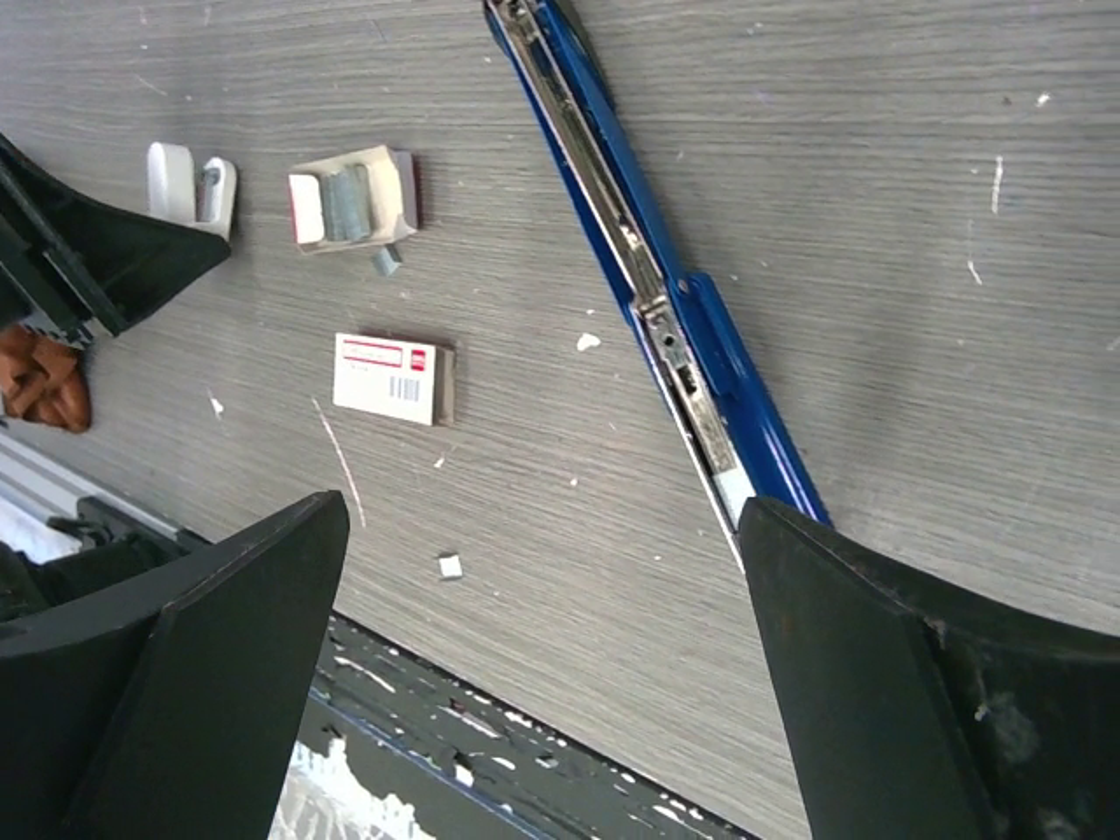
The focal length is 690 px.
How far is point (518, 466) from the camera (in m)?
0.324
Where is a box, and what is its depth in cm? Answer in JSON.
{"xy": [387, 377], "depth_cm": 33.7}
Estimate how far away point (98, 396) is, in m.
0.528
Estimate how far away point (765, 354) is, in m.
0.256
